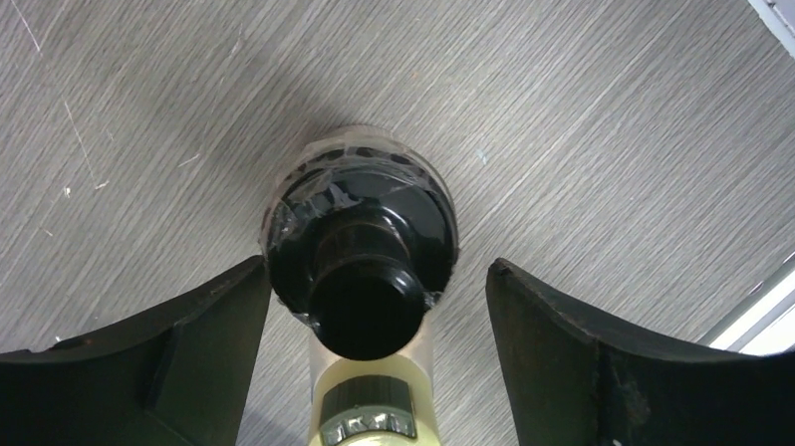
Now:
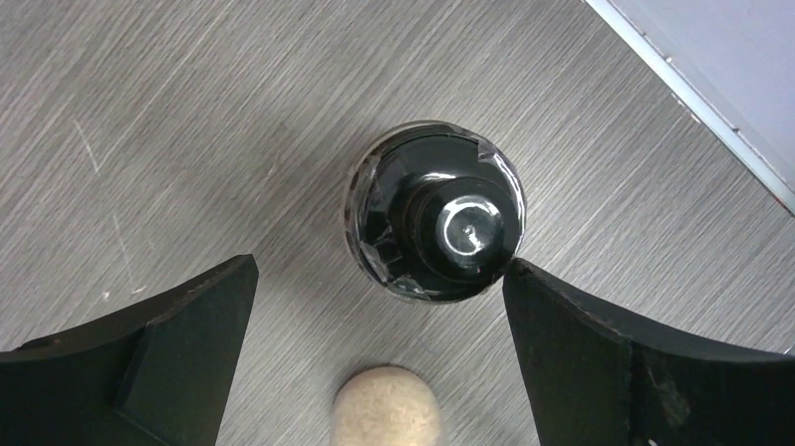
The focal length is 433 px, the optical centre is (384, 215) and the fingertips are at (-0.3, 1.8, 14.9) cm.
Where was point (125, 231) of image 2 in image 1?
[79, 120]
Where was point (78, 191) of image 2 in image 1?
[20, 74]
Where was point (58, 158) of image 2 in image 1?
out of view
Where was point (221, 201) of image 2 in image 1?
[182, 84]
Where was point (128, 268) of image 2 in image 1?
[87, 161]
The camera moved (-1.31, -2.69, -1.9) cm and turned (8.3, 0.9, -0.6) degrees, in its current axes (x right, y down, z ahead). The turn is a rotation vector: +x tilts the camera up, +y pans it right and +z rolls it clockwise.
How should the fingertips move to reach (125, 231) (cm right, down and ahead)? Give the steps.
Match in image 1: (79, 120)
Lens distortion: small
Corrected for the turn = (79, 120) rotated by (-8.3, -0.9, 0.6) degrees = (76, 180)
Parallax in y = 180 − 231 = -51 px
Pixels from centre = 180 − 215 = -35 px
Depth = (focal length × move down − pixels from centre × move ahead) / parallax = (433 × (-2.69) − (-35) × (-1.9)) / (-51) = (-1164.77 − 66.5) / (-51) = -1231.27 / (-51) = 24.1 cm
Right of the camera ≈ -14.6 cm
Down from the camera ≈ 0.9 cm
From the fingertips = (right, down, depth) − fingertips = (-14.6, 0.9, 24.1) − (-0.3, 1.8, 14.9) = (-14.3, -0.9, 9.2) cm
Between the fingers? no
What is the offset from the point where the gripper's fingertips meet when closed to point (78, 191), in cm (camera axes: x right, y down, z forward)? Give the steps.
Match in image 1: (20, 74)
Lens distortion: small
Corrected for the turn = (20, 74) rotated by (-8.3, -0.9, 0.6) degrees = (23, 136)
Parallax in x = 23 − 78 = -55 px
Pixels from centre = 23 − 384 = -361 px
Depth = (focal length × move right − pixels from centre × move ahead) / parallax = (433 × (-1.31) − (-361) × (-1.9)) / (-55) = (-567.23 − 685.9) / (-55) = -1253.13 / (-55) = 22.8 cm
Right of the camera ≈ -16.4 cm
Down from the camera ≈ -1.3 cm
From the fingertips = (right, down, depth) − fingertips = (-16.4, -1.3, 22.8) − (-0.3, 1.8, 14.9) = (-16.1, -3.1, 7.9) cm
Between the fingers? no
